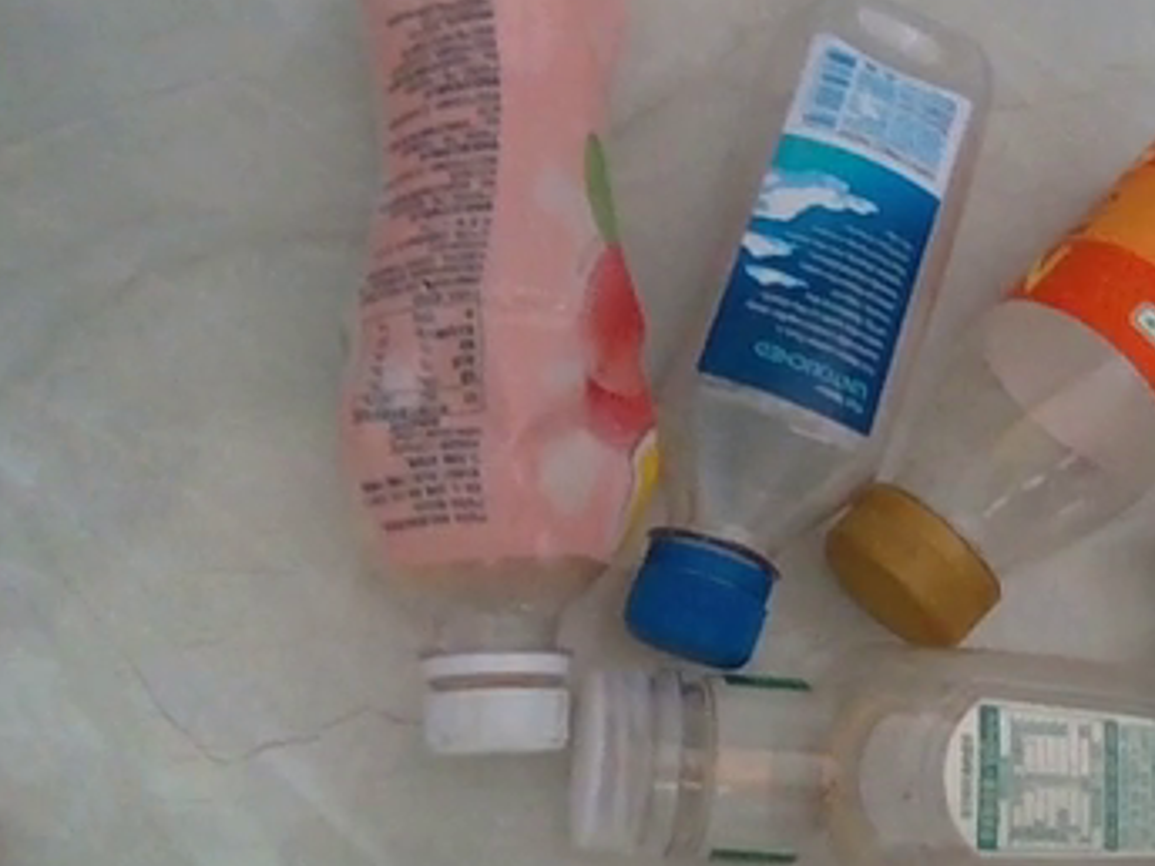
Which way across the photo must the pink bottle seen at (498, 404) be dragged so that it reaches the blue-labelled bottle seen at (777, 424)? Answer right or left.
right

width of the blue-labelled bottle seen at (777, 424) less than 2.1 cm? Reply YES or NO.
NO

